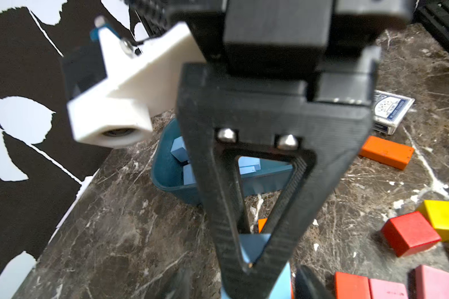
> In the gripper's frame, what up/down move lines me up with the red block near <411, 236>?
In the gripper's own frame, the vertical correction needed to align with the red block near <411, 236> is 0.054 m down.
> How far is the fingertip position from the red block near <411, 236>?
Close to 0.191 m.
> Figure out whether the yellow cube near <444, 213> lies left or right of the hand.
Right for the yellow cube near <444, 213>.
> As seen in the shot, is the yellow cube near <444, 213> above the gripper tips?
Yes.
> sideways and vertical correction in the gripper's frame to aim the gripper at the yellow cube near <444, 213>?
It's 0.203 m to the right and 0.038 m down.
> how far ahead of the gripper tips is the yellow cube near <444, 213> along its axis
About 0.086 m along the axis.
